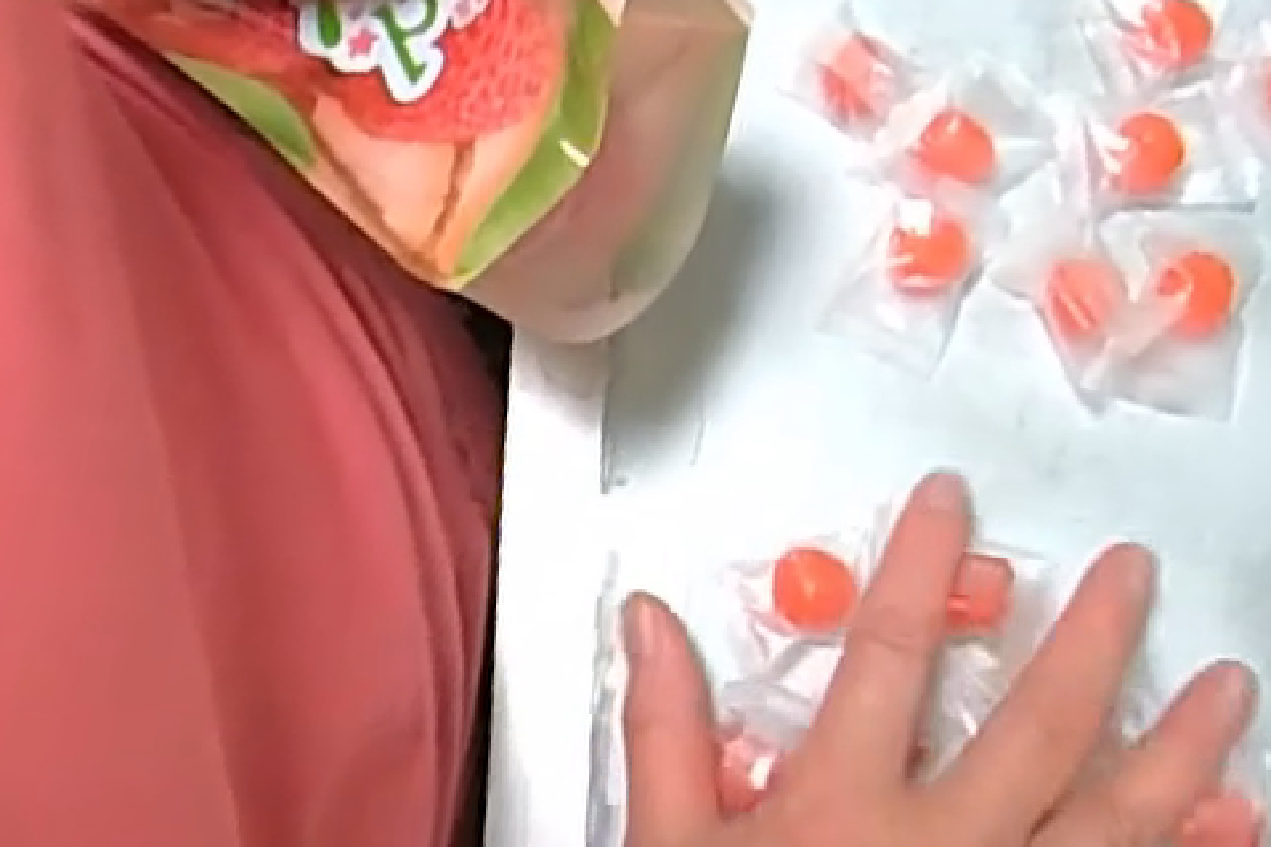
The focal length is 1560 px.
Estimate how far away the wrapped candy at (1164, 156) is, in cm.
42.2
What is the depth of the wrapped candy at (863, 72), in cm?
42.3
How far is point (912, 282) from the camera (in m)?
0.40
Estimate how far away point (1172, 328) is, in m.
0.40
